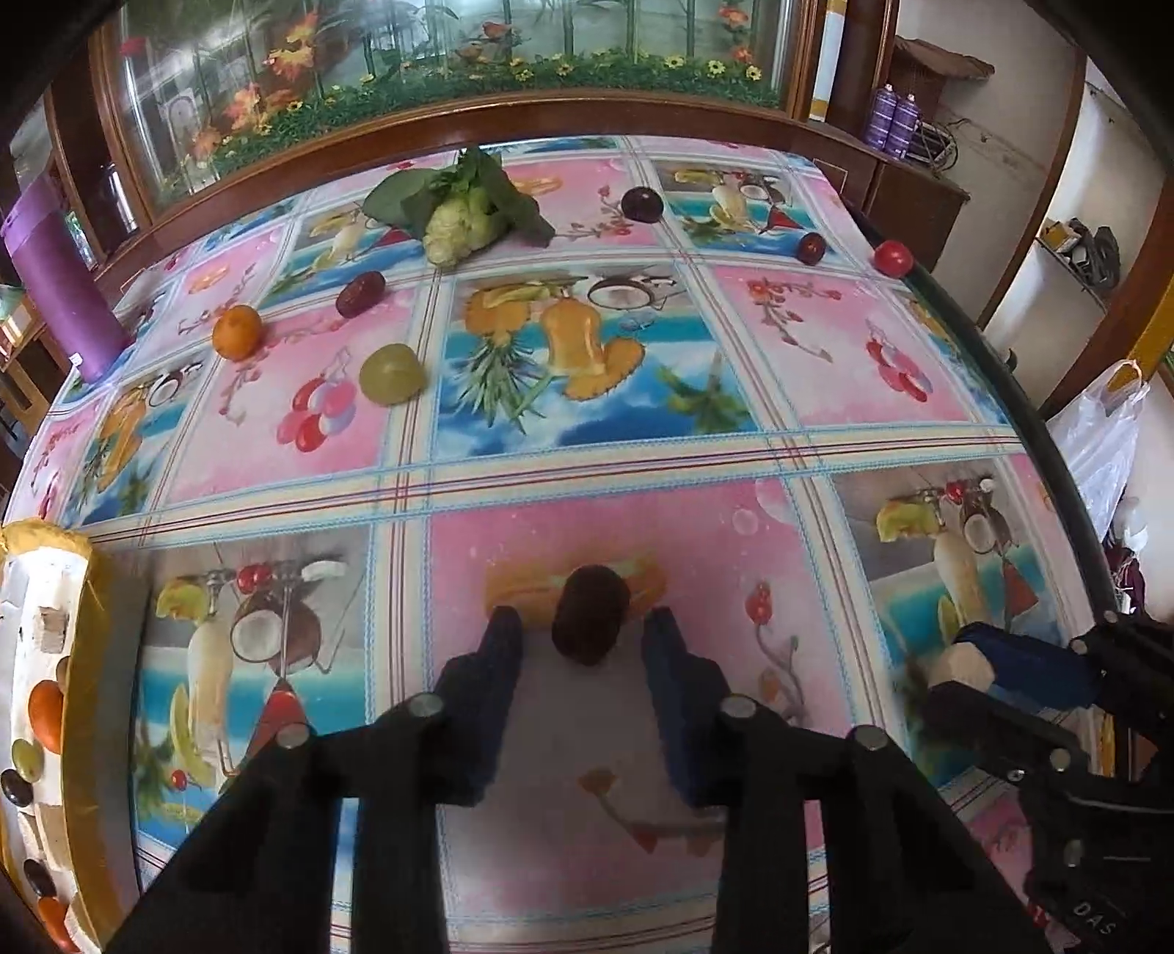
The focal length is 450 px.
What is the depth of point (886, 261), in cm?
23.9
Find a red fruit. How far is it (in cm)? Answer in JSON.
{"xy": [894, 260], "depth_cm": 23.4}
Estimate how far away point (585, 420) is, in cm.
16.5
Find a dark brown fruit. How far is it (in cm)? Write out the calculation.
Pixel: (593, 604)
Opposite edges: (573, 660), (606, 567)
Size in pixels = √((606 - 573)² + (660 - 567)²) = 99 px
Actual size ≈ 2.7 cm
Depth = focal length × actual size / size in pixels = 450 × 2.7 / 99 = 12.3 cm
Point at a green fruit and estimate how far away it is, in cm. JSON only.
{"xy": [389, 376], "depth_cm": 15.8}
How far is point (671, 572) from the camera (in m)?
0.14
